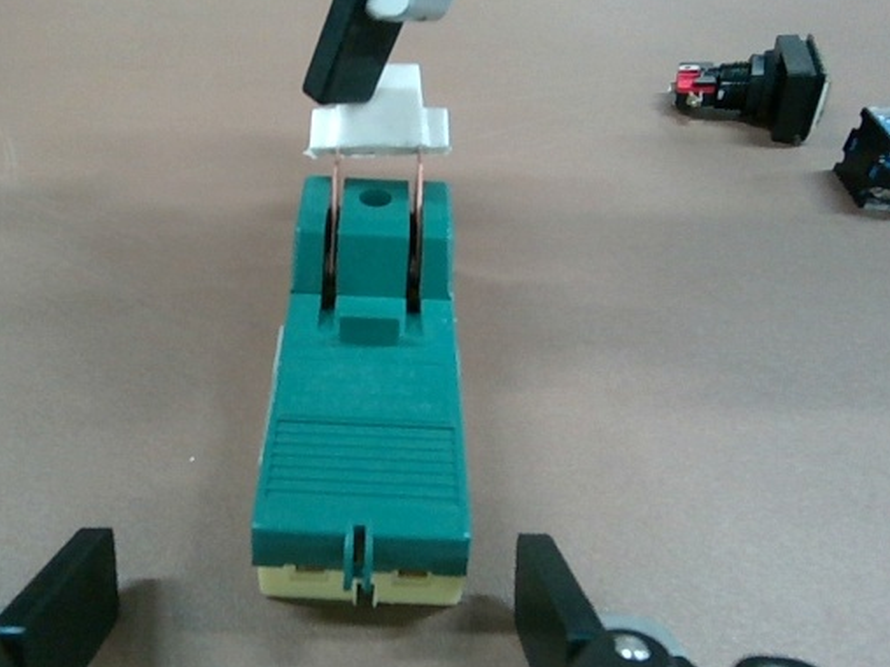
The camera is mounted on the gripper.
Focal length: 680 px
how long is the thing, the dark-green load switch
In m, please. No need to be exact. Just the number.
0.11
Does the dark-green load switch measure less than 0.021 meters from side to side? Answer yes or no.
no
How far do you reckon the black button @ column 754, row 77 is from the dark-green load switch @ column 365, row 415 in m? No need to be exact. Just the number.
0.29
